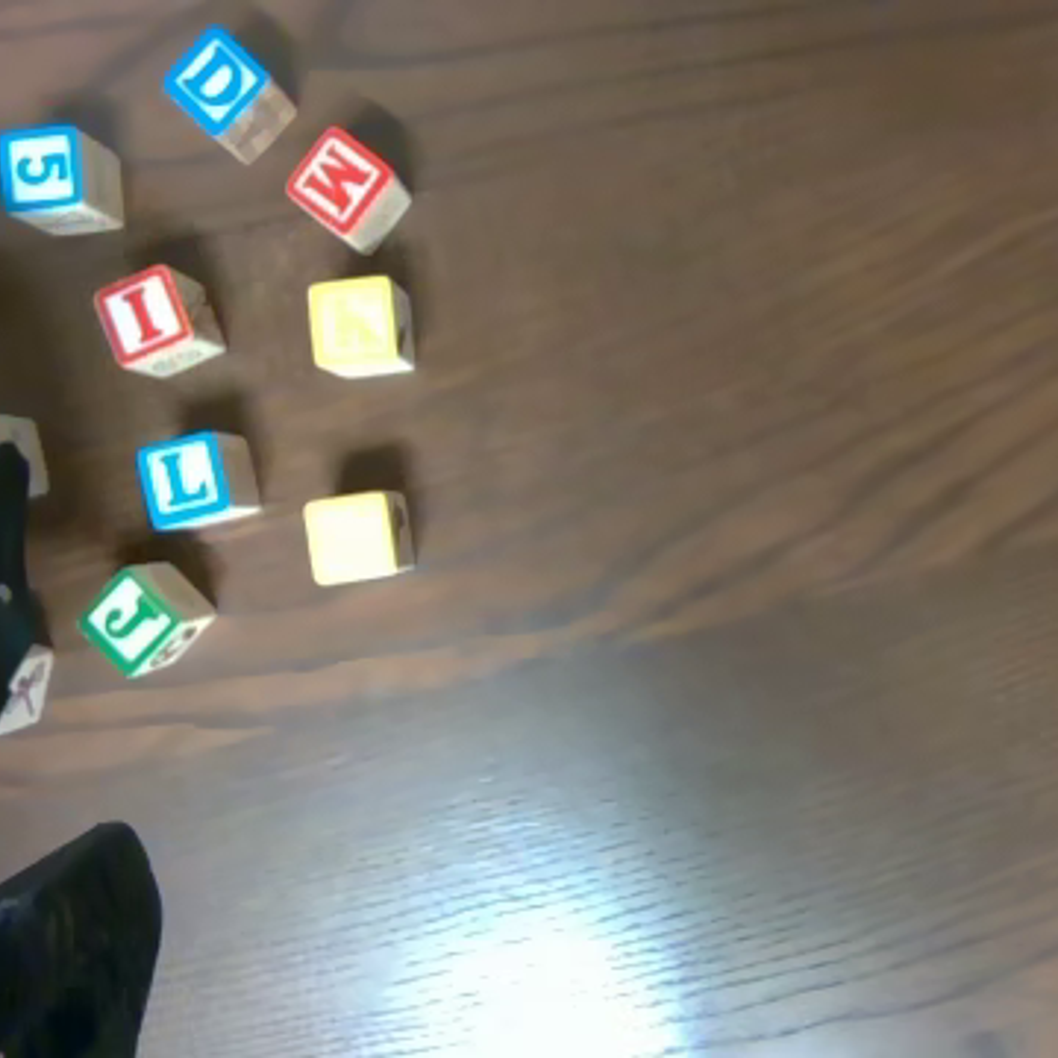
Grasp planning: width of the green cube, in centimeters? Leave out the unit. 3.8
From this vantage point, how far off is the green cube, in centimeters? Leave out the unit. 35.0
